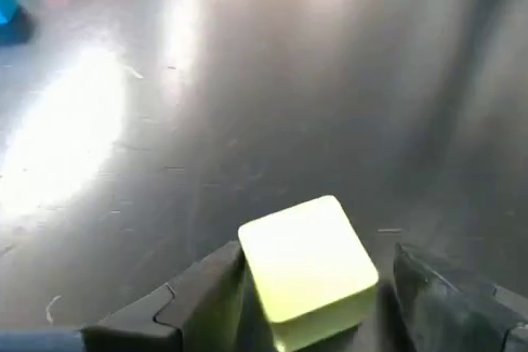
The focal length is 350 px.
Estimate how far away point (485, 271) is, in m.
0.125
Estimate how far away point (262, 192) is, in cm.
14.9
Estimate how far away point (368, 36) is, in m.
0.220
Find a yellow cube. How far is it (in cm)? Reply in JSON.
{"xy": [308, 270], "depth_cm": 9.4}
